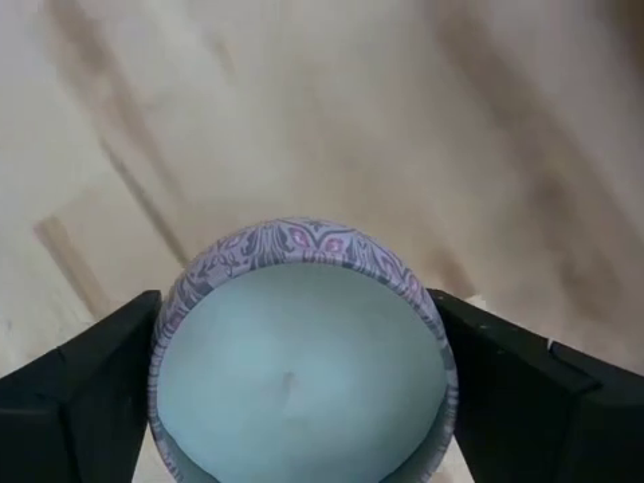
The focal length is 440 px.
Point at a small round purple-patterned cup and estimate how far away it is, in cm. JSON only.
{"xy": [301, 364], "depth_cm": 8.6}
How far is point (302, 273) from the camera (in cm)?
8.2
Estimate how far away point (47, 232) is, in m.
0.17
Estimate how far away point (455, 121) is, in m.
0.15
